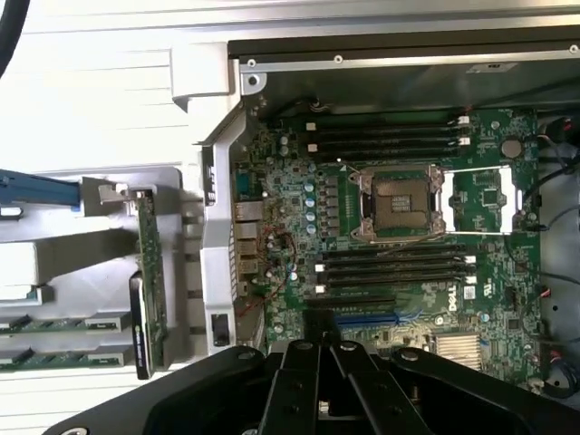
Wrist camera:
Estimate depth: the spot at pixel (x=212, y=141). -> The spot at pixel (x=212, y=141) sits about 22.0 cm away.
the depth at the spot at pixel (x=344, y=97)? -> Approximately 29.9 cm.
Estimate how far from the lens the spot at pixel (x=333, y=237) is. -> Roughly 36.0 cm from the viewpoint.
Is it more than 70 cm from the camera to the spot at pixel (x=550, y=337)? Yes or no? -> No
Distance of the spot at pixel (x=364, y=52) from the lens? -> Estimated at 20.7 cm.
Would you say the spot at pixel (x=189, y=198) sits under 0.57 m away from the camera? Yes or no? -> Yes
